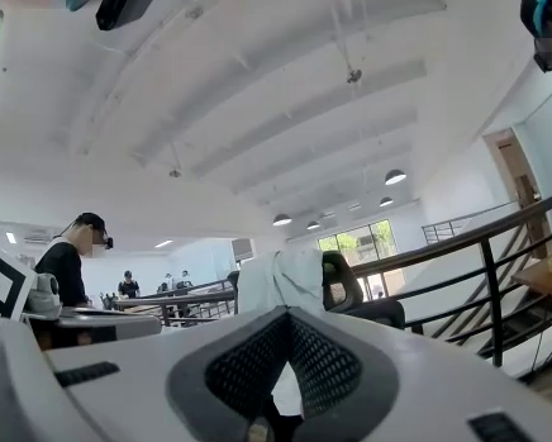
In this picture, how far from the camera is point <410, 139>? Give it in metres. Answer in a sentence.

The camera sees point <410, 139> at a depth of 4.403 metres.

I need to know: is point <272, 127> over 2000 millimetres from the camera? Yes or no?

yes

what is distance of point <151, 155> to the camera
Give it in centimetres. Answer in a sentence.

From the lens, point <151, 155> is about 346.6 centimetres away.

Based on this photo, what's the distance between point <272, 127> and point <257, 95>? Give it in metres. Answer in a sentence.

The distance of point <272, 127> from point <257, 95> is about 0.891 metres.

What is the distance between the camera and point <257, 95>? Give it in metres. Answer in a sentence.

Along the camera's viewing axis, point <257, 95> is 2.884 metres out.

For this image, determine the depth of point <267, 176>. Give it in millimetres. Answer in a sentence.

Along the camera's viewing axis, point <267, 176> is 5297 millimetres out.

